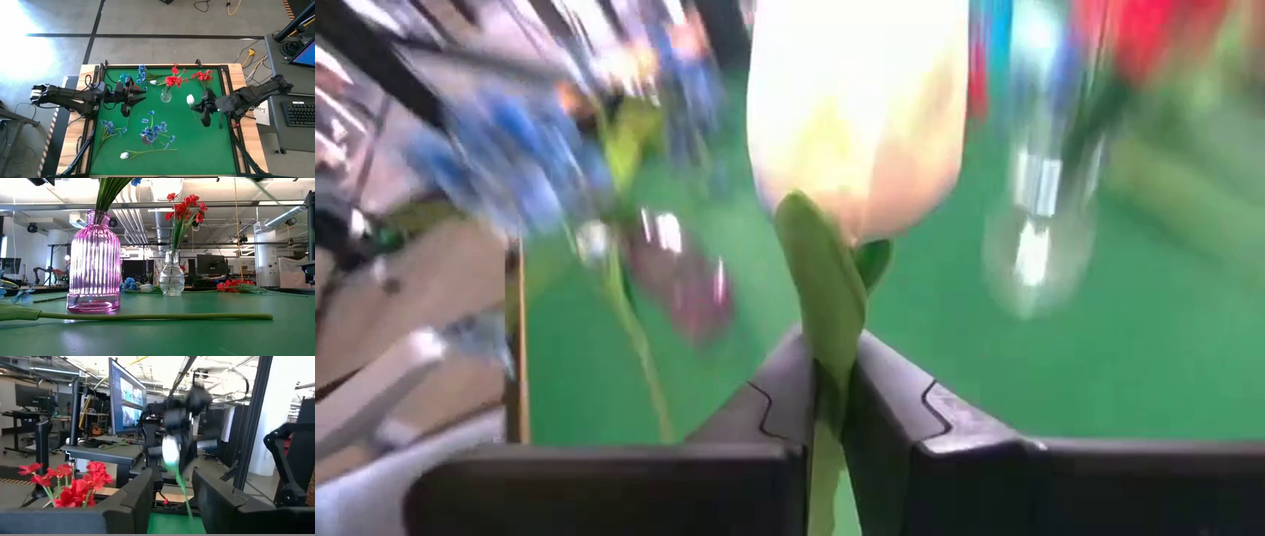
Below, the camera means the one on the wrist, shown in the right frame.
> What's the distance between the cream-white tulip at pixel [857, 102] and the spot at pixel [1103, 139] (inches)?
9.4 in
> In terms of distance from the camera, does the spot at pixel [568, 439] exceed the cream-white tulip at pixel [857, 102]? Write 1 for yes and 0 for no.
1
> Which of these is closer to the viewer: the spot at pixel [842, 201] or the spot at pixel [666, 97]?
The spot at pixel [842, 201]
